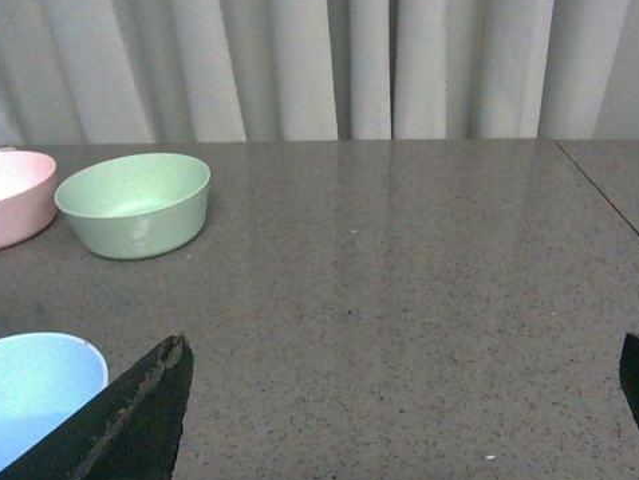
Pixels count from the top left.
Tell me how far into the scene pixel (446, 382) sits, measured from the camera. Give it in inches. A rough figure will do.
~12in
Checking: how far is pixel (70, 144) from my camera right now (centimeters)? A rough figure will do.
~67cm
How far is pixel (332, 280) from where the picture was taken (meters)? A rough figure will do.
~0.39m
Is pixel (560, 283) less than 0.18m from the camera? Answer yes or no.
no
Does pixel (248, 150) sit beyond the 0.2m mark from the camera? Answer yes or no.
yes
